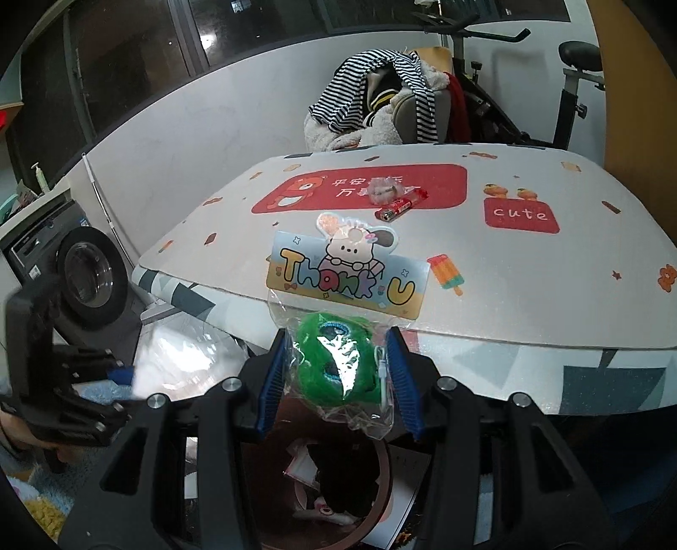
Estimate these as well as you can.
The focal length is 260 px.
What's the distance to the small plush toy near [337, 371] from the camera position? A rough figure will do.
10 centimeters, roughly.

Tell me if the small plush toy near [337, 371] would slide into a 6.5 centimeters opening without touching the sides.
Yes.

